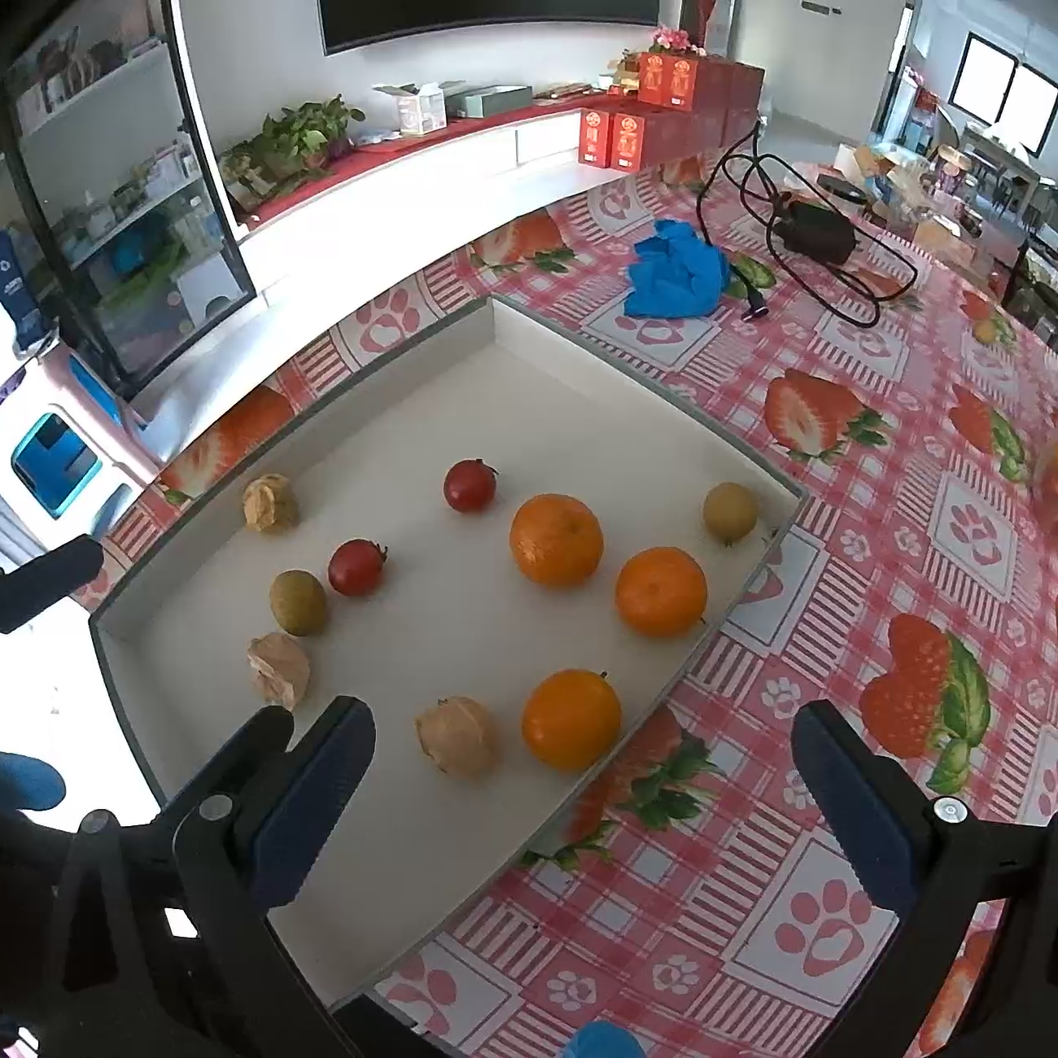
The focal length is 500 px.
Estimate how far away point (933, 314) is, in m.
0.36
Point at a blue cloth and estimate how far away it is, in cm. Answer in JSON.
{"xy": [680, 277], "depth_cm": 32.1}
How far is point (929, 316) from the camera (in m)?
0.36
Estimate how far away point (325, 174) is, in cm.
105.4
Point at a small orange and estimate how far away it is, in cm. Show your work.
Position in the image: (554, 531)
Opposite edges: (509, 540), (602, 540)
Size in pixels = 602 - 509 = 93 px
Physical size: about 3.6 cm
Distance = focal length * physical size / size in pixels = 500 * 3.6 / 93 = 19.4 cm
